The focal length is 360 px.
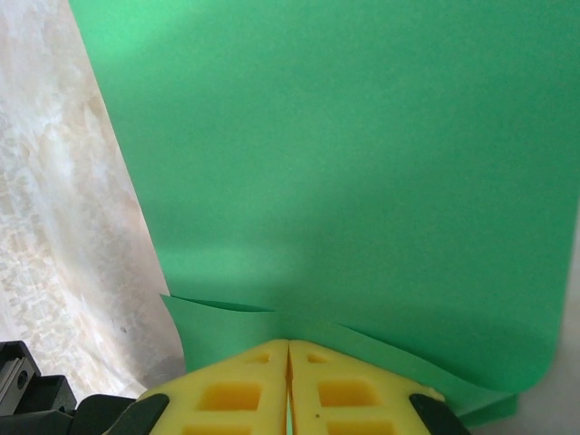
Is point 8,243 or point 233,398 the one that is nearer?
point 233,398

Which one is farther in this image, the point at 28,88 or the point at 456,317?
the point at 28,88

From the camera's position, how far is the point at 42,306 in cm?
25.6

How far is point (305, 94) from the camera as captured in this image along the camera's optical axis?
0.228ft

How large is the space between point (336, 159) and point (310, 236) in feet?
0.062

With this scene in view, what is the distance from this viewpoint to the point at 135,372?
0.170 metres

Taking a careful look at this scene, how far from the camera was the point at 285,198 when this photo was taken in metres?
0.081

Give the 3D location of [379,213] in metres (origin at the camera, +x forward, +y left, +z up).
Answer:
(0.067, -0.017, 0.001)

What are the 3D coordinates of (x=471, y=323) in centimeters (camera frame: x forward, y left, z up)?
(6.2, -3.2, -1.8)

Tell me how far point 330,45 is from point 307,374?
0.062m

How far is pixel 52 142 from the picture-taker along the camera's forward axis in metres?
0.158

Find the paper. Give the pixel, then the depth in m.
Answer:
[344,163], 0.069 m

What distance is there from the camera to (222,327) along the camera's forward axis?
109 mm

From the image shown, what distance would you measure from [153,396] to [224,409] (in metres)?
0.015

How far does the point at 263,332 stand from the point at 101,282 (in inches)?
4.14

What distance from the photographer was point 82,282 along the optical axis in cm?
18.2

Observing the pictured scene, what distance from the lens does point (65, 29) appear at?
0.400ft
